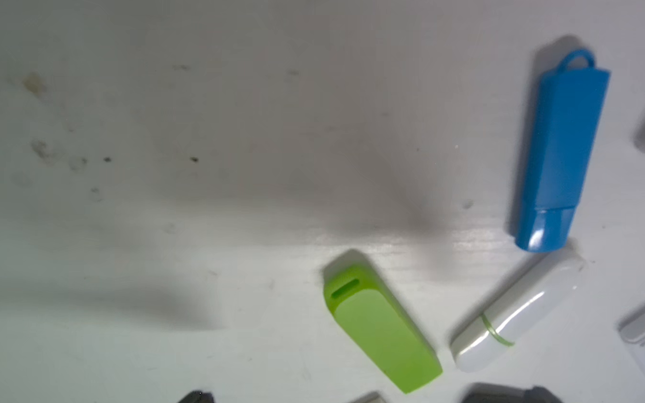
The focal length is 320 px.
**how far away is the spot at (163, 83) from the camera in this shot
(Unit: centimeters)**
Around 8.5 cm

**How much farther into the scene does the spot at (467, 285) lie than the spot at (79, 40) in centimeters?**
Around 2.7 cm

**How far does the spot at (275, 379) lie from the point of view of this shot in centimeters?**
Around 12.6 cm

